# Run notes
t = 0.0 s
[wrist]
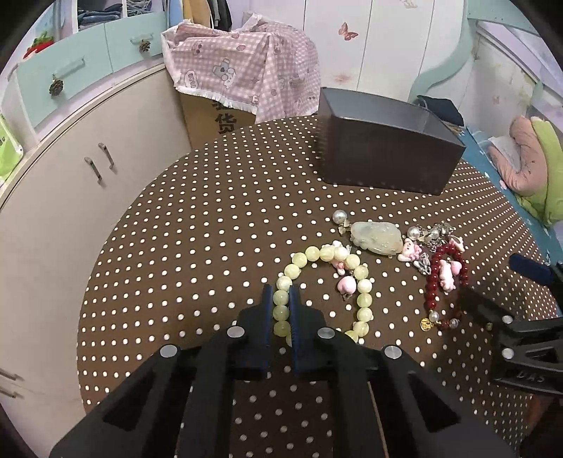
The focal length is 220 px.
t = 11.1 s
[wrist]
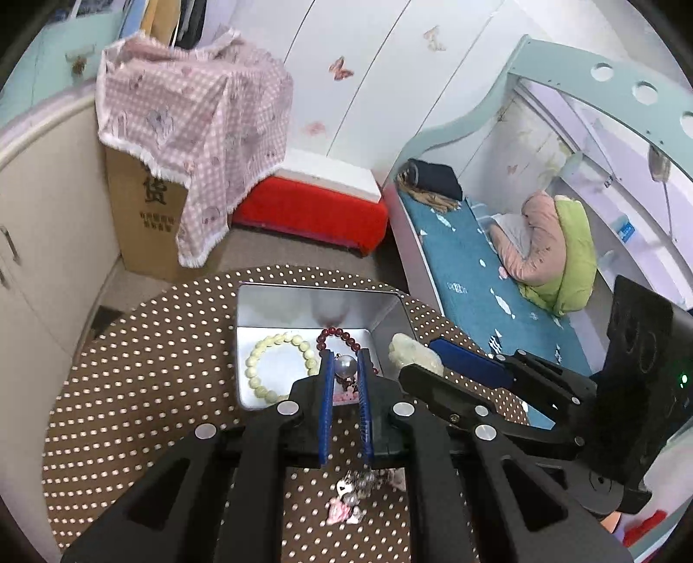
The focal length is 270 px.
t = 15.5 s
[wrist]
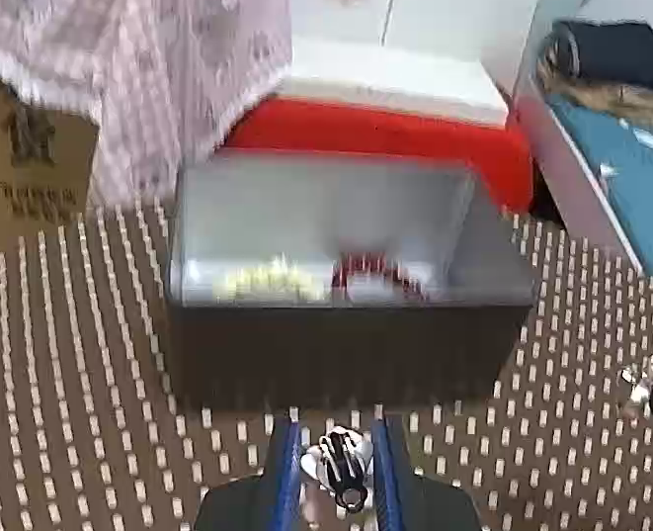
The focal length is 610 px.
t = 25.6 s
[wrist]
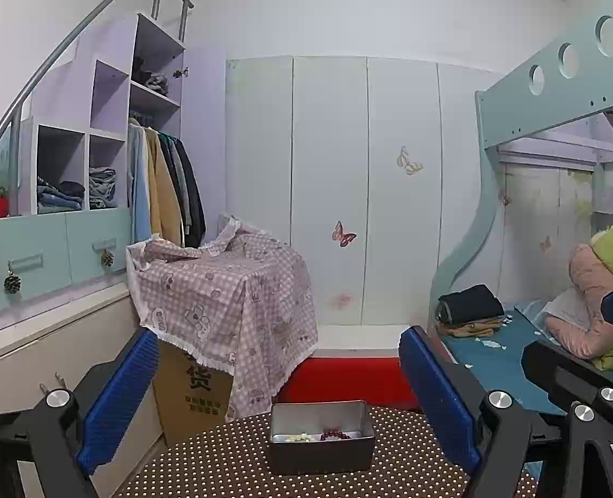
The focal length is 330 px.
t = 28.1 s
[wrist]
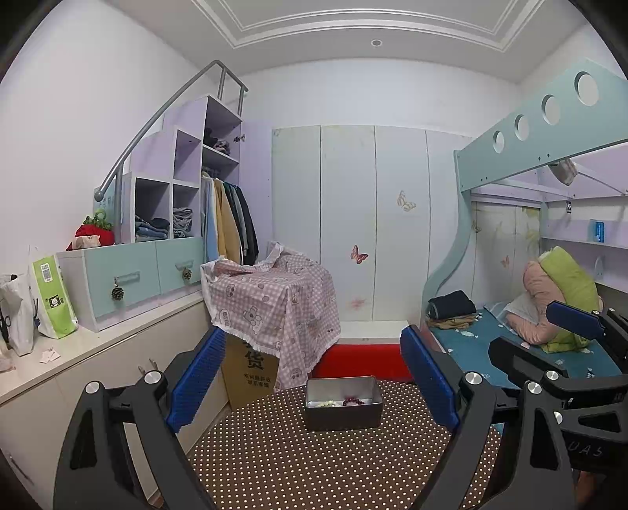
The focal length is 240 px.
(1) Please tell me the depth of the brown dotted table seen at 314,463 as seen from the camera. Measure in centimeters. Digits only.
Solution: 30.4
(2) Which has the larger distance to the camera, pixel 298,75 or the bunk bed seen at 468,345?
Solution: pixel 298,75
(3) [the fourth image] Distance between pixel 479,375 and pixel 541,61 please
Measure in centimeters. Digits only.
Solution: 121.0
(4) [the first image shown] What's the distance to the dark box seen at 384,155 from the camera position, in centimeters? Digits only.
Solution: 16.6
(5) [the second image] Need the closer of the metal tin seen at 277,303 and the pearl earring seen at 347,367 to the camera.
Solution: pearl earring
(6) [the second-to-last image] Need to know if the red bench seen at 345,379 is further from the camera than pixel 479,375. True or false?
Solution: true
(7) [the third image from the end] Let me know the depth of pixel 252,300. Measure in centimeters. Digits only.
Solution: 21.2
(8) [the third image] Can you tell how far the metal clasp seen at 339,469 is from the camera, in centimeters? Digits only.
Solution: 13.0
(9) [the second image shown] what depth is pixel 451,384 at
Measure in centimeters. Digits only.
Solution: 12.4
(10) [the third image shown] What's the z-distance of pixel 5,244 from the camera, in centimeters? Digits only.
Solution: 106.0
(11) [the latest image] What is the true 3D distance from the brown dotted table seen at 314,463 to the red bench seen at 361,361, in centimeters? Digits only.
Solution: 122.8
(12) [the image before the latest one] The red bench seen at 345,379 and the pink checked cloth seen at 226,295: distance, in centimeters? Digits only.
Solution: 78.2
